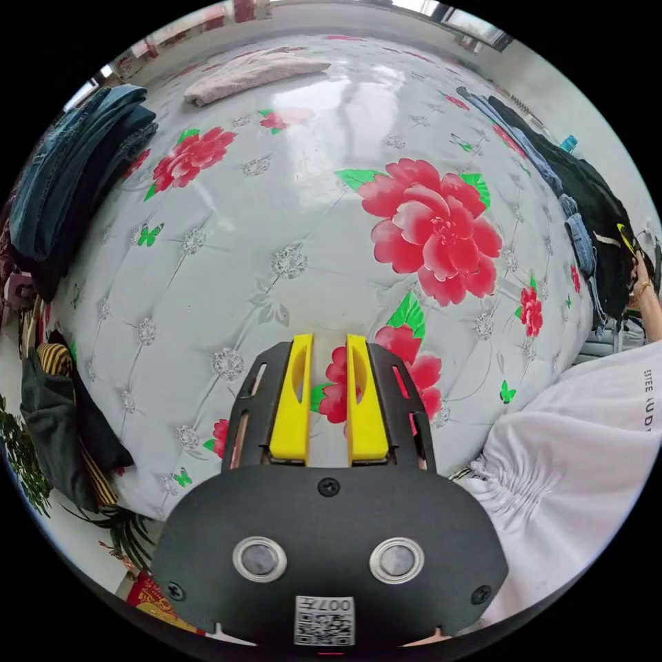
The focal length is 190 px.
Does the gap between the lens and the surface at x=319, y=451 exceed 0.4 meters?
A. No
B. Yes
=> A.
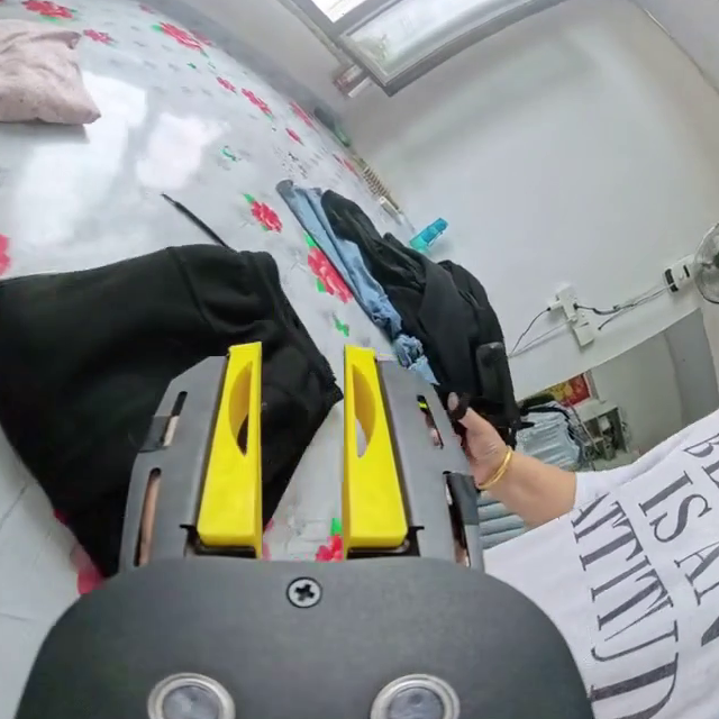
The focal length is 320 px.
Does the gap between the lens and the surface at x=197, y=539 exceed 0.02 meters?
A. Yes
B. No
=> A.
